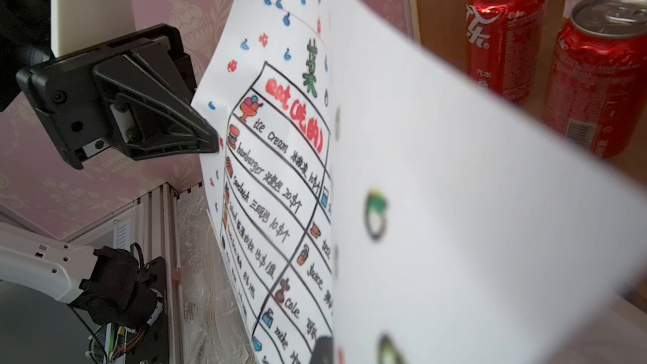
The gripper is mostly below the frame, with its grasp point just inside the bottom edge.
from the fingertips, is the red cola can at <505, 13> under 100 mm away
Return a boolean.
false

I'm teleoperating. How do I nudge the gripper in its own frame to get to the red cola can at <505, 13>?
right: 148 mm, up: 73 mm and forward: 244 mm

